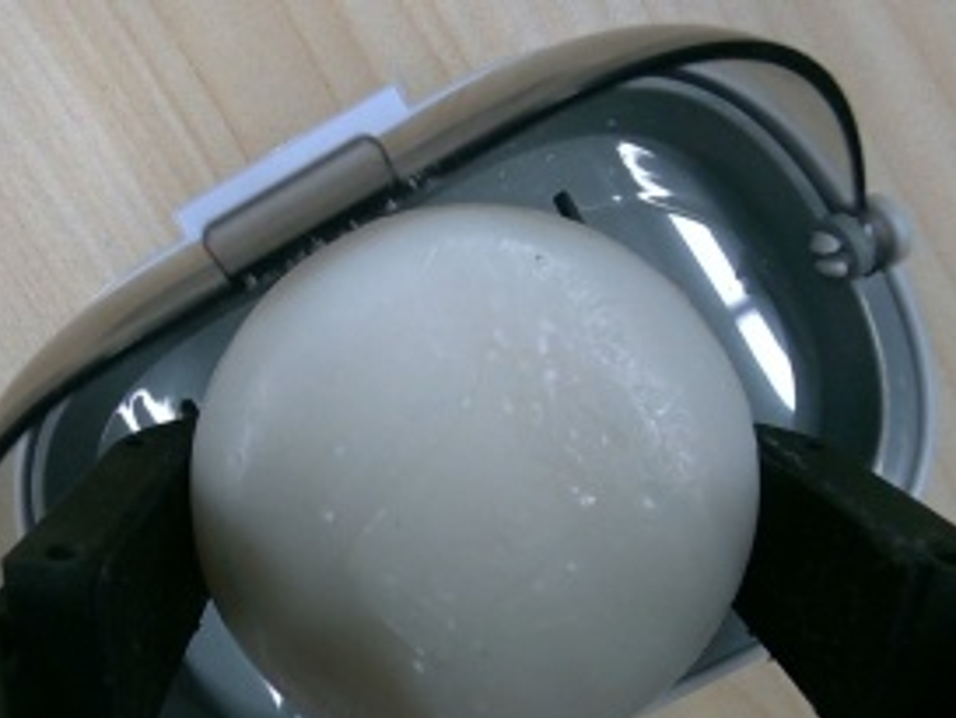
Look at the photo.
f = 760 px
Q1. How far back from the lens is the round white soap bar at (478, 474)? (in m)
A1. 0.069 meters.

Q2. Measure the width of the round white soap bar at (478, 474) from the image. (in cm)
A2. 5.5 centimeters.

